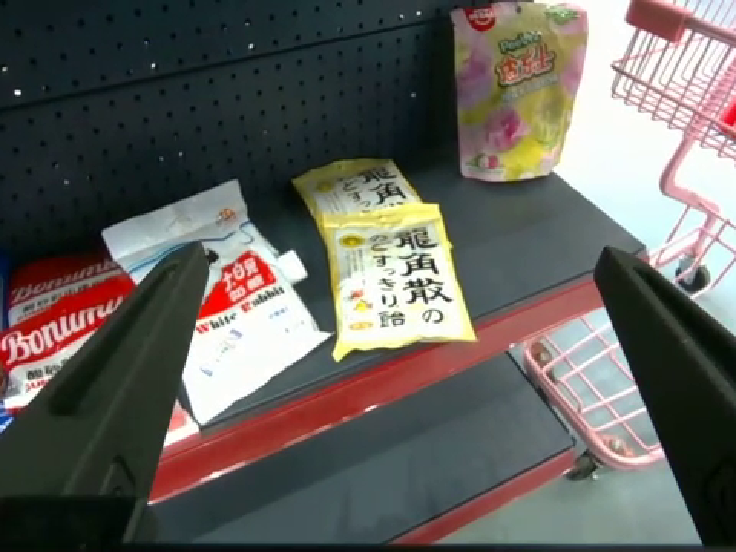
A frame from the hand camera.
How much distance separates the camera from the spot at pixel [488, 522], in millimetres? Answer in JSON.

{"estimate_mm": 846}

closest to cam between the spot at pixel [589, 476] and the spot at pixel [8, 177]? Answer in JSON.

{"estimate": "spot at pixel [8, 177]"}

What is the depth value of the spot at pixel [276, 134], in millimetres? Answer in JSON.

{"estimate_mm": 594}

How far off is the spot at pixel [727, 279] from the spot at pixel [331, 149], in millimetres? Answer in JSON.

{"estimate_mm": 1184}

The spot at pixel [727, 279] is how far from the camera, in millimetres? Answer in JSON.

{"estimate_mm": 1292}

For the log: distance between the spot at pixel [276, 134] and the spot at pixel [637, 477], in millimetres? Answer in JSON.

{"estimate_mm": 865}

